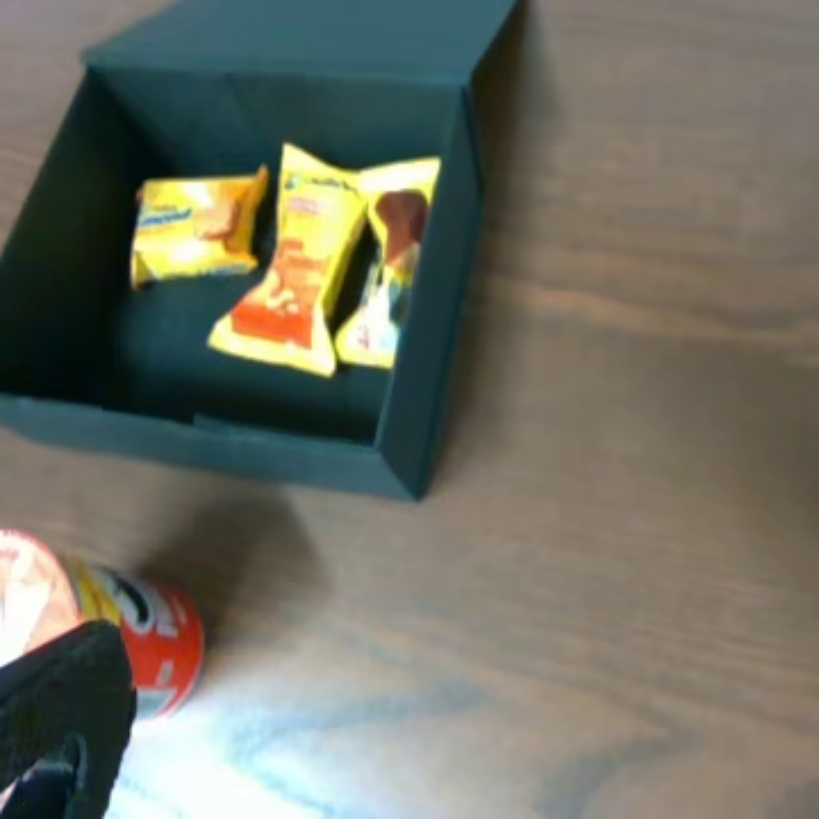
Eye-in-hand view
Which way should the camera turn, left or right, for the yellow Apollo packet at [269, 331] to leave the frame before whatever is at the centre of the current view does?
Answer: right
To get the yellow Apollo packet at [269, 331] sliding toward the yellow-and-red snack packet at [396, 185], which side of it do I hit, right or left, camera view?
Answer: left
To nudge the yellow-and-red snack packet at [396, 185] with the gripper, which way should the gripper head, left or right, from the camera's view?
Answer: left
